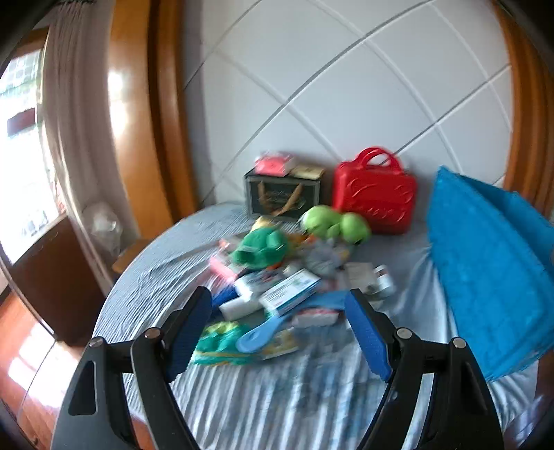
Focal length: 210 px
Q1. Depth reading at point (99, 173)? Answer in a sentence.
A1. The z-distance from the camera to point (99, 173) is 92.7 cm.

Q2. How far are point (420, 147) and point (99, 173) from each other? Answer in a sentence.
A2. The 3D distance between point (420, 147) and point (99, 173) comes to 165.8 cm.

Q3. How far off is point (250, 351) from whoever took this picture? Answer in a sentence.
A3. The camera's distance to point (250, 351) comes out to 32.1 cm.

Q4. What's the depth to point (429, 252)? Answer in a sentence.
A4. The camera is separated from point (429, 252) by 57.2 cm.

